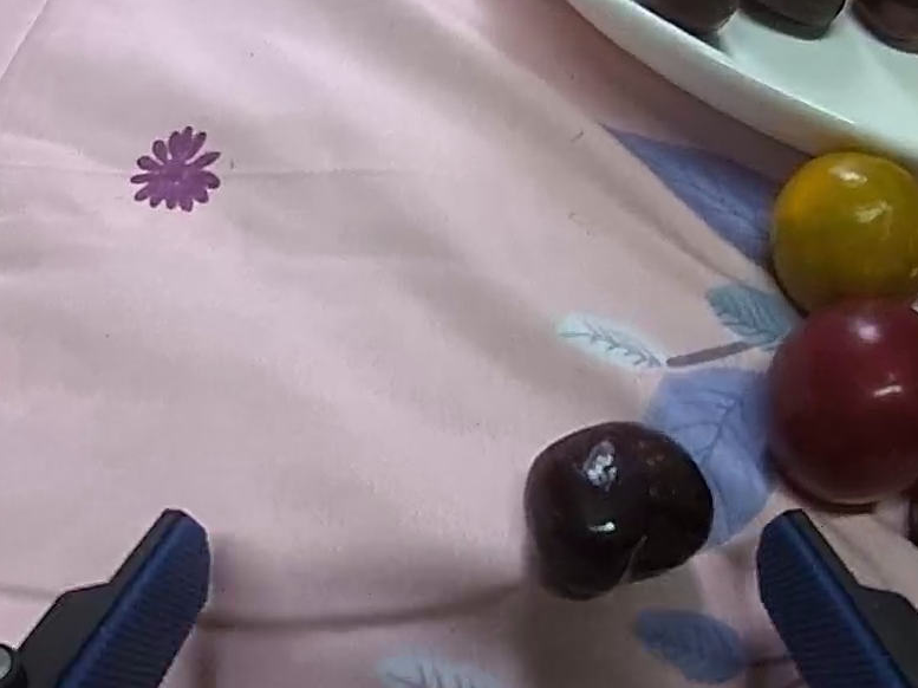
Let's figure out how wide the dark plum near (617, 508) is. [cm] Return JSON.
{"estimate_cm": 3.1}
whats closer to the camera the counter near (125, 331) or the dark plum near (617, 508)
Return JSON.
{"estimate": "dark plum"}
